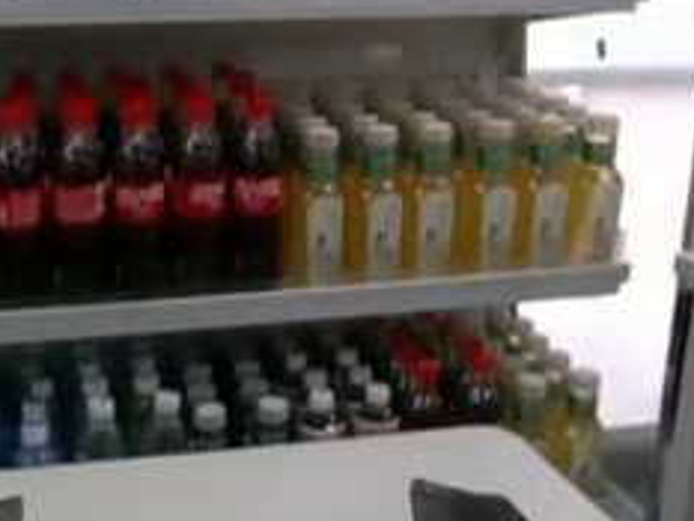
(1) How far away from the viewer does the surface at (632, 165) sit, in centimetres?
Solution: Around 197.8 centimetres.
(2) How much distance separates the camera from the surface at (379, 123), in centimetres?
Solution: Roughly 128.3 centimetres from the viewpoint.
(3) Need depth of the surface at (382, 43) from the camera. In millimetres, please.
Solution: Maybe 1557 millimetres.
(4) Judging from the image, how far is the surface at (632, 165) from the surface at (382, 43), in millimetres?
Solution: Approximately 658 millimetres.
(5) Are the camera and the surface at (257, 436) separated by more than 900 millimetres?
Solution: Yes
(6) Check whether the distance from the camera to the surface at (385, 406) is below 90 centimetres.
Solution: No
